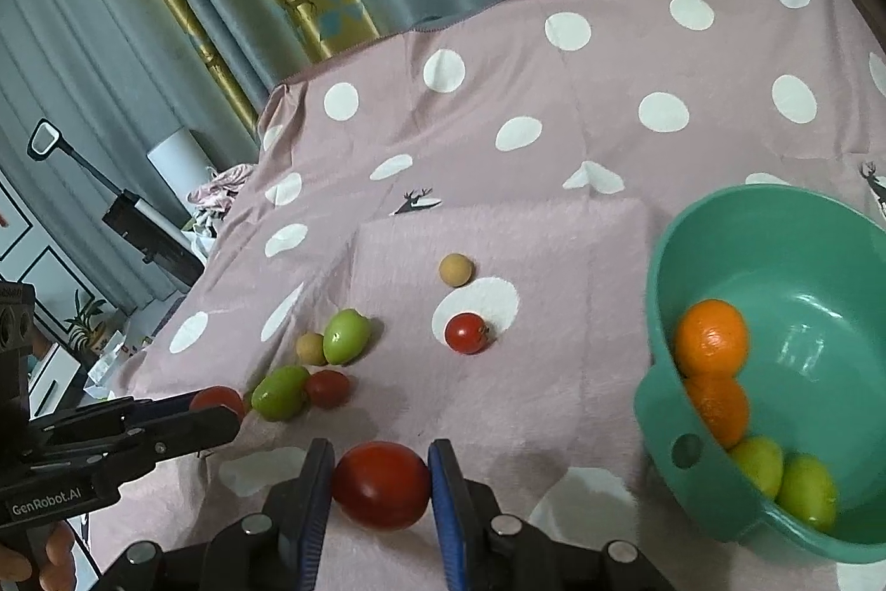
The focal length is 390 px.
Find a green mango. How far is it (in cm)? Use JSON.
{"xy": [278, 398], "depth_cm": 28.1}
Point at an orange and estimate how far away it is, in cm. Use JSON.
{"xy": [712, 335], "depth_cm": 14.1}
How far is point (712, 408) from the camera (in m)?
0.12
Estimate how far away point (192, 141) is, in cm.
101.7
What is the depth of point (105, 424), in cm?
17.1
